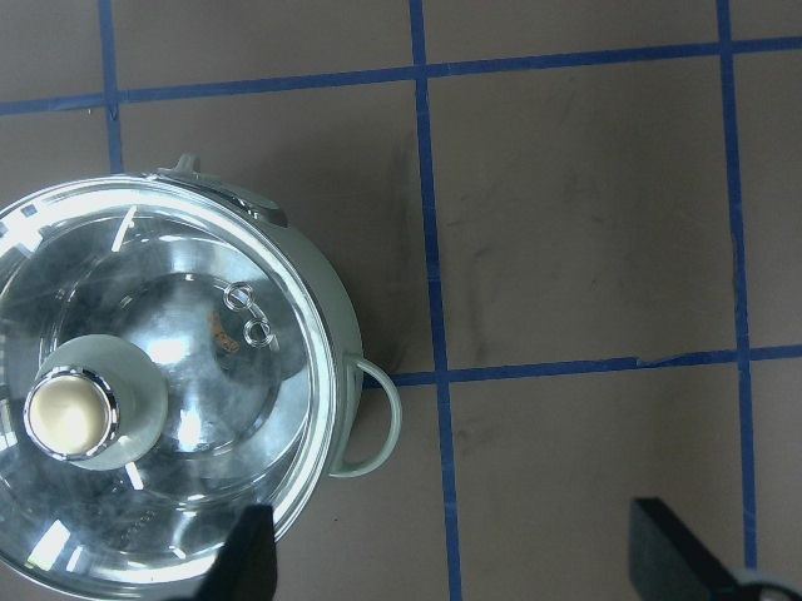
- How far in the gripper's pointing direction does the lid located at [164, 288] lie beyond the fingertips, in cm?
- 21.4 centimetres
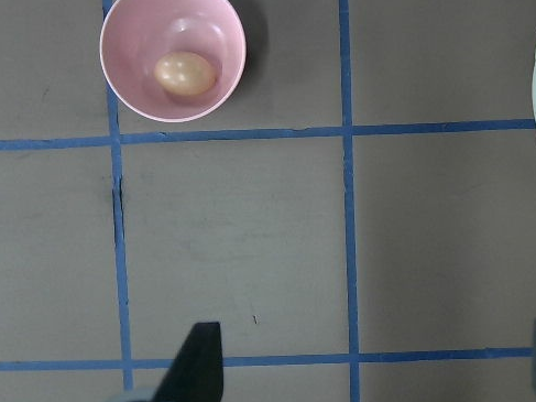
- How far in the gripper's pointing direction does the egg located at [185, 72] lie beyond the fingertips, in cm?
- 33.7 centimetres
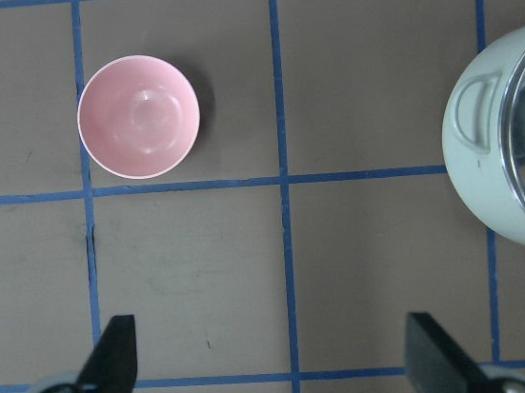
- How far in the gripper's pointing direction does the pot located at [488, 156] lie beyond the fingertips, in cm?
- 25.3 centimetres
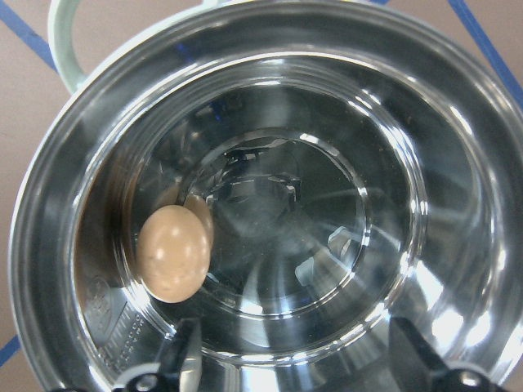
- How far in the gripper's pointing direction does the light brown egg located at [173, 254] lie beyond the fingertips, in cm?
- 7.0 centimetres
